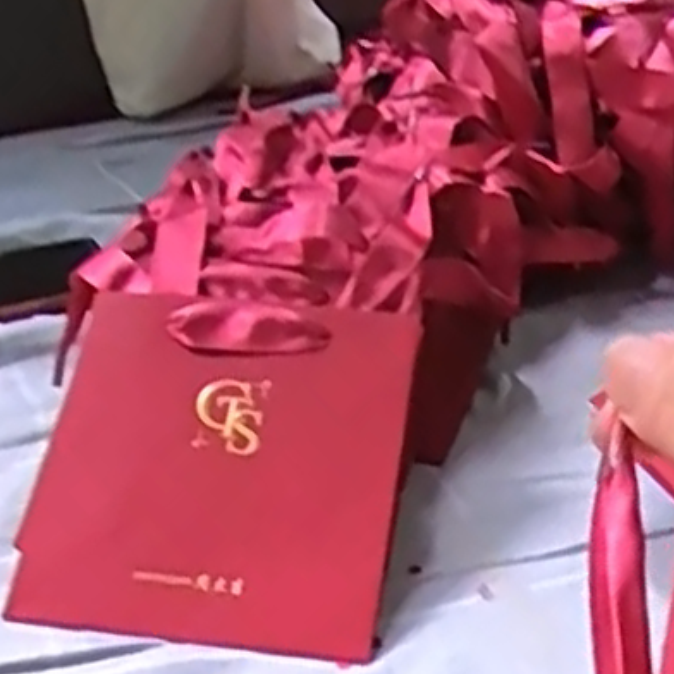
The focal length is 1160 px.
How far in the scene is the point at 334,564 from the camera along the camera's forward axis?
43.0 cm

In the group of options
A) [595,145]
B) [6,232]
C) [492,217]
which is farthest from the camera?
[6,232]

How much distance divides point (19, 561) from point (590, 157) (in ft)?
1.153

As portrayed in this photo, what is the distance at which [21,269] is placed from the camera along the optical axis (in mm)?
687

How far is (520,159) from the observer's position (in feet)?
1.956

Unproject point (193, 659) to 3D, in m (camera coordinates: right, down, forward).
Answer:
(-0.051, 0.114, 0.416)

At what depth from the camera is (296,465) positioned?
44.9 centimetres

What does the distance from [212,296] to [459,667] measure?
7.49 inches

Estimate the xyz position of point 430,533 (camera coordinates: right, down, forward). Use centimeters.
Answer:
(3.8, 8.0, 47.4)

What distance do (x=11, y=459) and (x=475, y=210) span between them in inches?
9.43

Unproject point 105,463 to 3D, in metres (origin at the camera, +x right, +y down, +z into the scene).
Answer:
(-0.090, 0.049, 0.458)

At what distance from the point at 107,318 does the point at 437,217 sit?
0.513 ft

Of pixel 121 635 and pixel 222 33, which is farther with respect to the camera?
pixel 222 33

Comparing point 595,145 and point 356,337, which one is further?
point 595,145

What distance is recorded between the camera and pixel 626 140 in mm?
619

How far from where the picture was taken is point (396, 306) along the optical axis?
1.593 feet

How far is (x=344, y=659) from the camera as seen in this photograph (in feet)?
1.361

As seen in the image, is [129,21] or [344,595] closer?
[344,595]

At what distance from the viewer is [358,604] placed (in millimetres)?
424

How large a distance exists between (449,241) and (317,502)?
15.8 centimetres

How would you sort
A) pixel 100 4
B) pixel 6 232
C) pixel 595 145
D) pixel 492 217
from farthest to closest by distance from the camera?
pixel 100 4
pixel 6 232
pixel 595 145
pixel 492 217

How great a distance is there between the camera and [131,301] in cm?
50.1

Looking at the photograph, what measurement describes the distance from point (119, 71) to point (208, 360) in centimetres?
50.0
